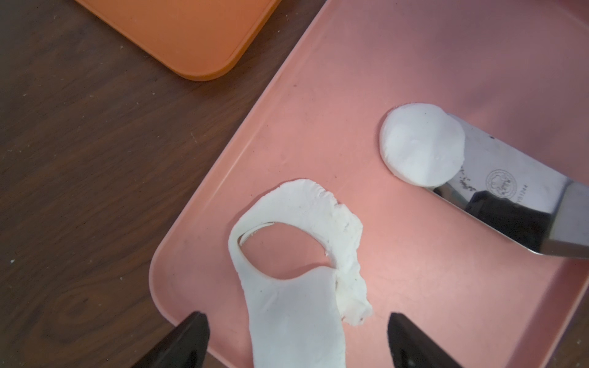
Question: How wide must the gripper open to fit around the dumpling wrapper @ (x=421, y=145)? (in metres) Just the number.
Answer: 0.064

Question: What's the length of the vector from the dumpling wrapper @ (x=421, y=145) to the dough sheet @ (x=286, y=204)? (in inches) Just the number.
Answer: 4.5

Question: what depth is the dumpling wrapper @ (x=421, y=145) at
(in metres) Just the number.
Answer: 0.163

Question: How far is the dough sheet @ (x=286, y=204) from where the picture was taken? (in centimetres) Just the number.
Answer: 16.0

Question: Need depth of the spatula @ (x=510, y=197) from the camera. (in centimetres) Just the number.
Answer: 15.8

